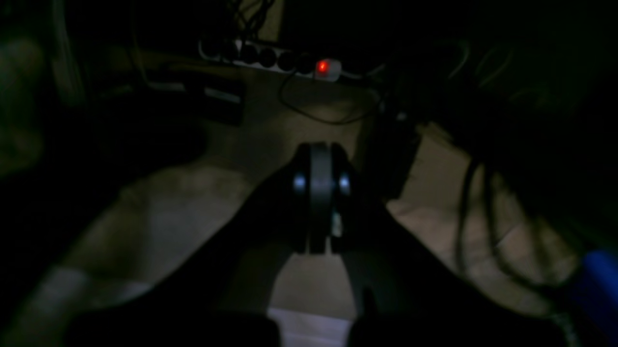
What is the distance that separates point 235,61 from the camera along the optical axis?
584mm

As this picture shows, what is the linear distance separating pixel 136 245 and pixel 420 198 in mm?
1013

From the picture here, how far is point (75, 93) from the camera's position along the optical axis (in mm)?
664

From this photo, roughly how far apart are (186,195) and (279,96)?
459 mm

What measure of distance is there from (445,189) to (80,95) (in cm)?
104.0

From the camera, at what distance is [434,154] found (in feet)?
2.40

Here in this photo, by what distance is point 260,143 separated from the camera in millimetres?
758

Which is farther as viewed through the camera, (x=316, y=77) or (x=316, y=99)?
(x=316, y=99)

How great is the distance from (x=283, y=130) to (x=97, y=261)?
0.93 meters

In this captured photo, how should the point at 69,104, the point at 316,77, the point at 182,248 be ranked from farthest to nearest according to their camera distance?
1. the point at 182,248
2. the point at 69,104
3. the point at 316,77

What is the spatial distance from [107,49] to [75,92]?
0.463 feet

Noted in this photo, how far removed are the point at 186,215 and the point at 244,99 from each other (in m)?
0.47

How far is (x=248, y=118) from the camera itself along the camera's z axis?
72.6cm

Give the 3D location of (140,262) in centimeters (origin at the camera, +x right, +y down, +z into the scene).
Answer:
(-66.9, 33.4, 100.5)

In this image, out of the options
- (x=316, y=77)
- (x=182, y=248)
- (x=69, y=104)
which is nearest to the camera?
(x=316, y=77)

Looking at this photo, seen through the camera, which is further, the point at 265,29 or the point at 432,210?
the point at 432,210

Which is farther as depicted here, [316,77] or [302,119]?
[302,119]

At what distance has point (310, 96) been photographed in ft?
2.25

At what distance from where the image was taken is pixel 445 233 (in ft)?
2.74

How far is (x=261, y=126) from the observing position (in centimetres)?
73.4

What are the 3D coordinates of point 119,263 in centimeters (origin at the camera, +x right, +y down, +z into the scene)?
(-76.0, 34.0, 101.2)

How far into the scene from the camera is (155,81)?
66.4 cm

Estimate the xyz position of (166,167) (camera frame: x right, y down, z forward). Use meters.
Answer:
(-0.462, -0.026, 0.817)
